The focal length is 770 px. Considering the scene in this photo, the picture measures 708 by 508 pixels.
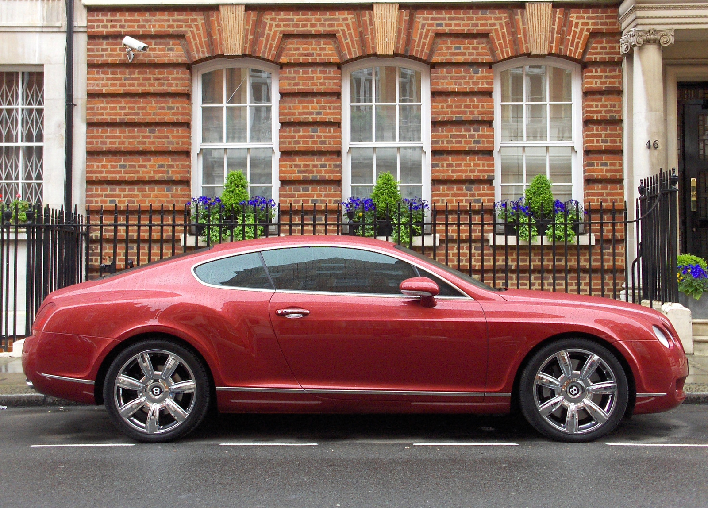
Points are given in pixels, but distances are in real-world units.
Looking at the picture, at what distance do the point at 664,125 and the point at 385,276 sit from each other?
287 inches

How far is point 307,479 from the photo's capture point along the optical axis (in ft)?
14.9

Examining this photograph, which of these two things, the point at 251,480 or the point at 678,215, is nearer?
the point at 251,480

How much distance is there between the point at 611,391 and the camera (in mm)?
5359

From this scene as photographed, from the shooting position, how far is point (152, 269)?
18.8 ft

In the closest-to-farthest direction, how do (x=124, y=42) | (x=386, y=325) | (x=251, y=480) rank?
(x=251, y=480)
(x=386, y=325)
(x=124, y=42)

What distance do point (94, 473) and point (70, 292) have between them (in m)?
1.55

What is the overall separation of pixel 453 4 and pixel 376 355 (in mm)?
7497

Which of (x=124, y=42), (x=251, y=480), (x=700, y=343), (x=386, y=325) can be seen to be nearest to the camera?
(x=251, y=480)

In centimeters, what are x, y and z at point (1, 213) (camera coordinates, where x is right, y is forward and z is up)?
(-436, 948, 51)

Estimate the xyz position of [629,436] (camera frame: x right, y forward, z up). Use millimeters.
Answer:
(2031, 5652, -1346)

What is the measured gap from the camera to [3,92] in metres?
11.8

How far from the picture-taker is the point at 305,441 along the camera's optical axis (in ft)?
18.4

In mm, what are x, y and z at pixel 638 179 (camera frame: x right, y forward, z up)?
(3969, 10703, 1041)

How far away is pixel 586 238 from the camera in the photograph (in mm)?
11109

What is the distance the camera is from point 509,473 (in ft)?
15.3

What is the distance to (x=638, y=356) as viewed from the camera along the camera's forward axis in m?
5.36

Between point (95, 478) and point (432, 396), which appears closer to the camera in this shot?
point (95, 478)

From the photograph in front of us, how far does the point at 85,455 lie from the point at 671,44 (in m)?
9.62

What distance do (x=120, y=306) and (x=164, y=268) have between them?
43cm

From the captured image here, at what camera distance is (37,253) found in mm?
9156

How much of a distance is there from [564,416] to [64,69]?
930 centimetres

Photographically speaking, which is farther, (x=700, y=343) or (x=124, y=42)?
(x=124, y=42)
